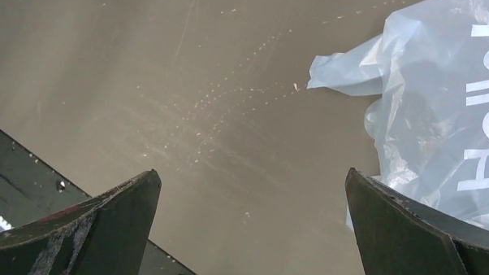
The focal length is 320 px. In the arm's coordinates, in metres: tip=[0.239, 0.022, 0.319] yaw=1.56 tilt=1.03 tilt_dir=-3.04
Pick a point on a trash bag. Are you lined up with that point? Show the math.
Trash bag: pixel (443, 63)
Where the gripper would land, going straight down: (294, 181)
Error right in the picture ≈ 0.179 m
Error up in the picture ≈ 0.133 m
Picture right, in the arm's axes = (cos(yaw), sin(yaw)) = (cos(1.56), sin(1.56)) = (0.011, 1.000)
Picture up, in the arm's axes = (-sin(yaw), cos(yaw)) = (-1.000, 0.011)
Move = error right * picture right + error up * picture up = 0.179 * (0.011, 1.000) + 0.133 * (-1.000, 0.011) = (-0.131, 0.180) m
New position = tip + move = (0.239, 0.022) + (-0.131, 0.180) = (0.108, 0.202) m
Distance to move = sqrt((-0.131)^2 + 0.180^2) = 0.223 m
Lined up (within 0.02 m)? 0.223 >= 0.02, so no
